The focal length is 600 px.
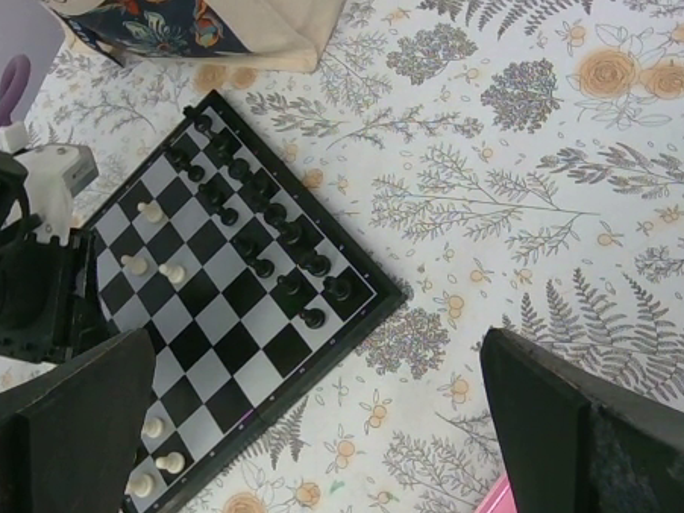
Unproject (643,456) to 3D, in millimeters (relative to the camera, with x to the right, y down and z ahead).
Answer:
(39, 26, 77)

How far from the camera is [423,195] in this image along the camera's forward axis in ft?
1.528

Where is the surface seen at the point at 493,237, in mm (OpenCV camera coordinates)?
(110, -14, 435)

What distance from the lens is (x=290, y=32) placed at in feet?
1.675

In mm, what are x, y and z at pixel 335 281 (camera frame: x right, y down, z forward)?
(-5, 19, 449)

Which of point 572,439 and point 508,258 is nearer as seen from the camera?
point 572,439

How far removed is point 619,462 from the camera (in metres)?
0.083

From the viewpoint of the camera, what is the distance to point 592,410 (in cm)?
9.2

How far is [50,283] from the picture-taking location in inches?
15.49

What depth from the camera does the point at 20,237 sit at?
0.375 m

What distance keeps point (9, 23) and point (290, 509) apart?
632 mm

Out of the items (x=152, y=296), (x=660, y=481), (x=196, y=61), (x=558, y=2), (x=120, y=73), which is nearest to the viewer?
(x=660, y=481)

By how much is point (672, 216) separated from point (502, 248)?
0.109 meters

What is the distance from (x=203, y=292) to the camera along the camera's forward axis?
19.47 inches

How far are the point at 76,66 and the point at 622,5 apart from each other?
0.564 meters

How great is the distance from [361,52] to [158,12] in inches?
6.90

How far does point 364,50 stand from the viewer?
1.733 feet

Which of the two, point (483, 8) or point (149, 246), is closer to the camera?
point (483, 8)

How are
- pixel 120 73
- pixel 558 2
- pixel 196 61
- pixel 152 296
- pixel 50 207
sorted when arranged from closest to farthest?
pixel 50 207 < pixel 558 2 < pixel 152 296 < pixel 196 61 < pixel 120 73

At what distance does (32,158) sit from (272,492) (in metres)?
0.295

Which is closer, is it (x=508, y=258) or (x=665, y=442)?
(x=665, y=442)

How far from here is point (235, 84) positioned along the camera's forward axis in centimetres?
57.4

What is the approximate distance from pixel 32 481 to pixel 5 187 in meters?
0.282
